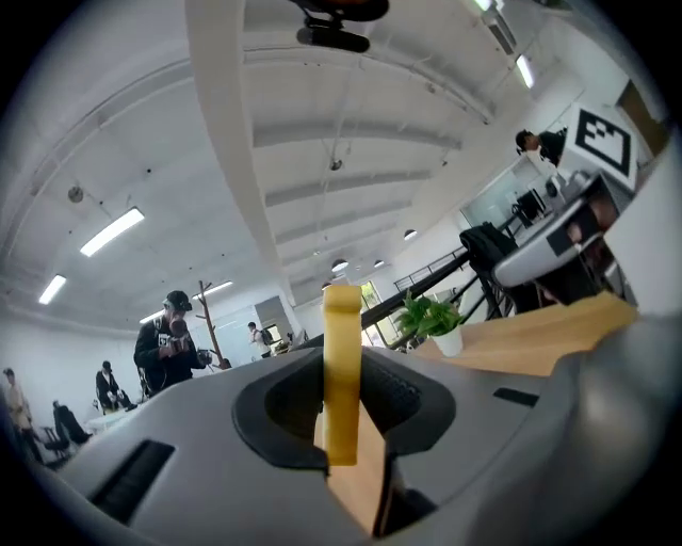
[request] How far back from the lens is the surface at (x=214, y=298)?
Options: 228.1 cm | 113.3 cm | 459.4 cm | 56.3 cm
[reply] 459.4 cm
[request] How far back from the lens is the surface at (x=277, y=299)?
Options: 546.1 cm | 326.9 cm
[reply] 546.1 cm
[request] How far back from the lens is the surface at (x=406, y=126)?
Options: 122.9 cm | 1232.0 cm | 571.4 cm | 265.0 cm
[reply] 265.0 cm
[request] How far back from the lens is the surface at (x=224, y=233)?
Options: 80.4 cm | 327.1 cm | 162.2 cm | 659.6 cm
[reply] 327.1 cm
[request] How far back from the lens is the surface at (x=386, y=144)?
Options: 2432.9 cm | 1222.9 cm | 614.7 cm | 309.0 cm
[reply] 309.0 cm
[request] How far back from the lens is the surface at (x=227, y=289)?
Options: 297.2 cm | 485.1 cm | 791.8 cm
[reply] 485.1 cm
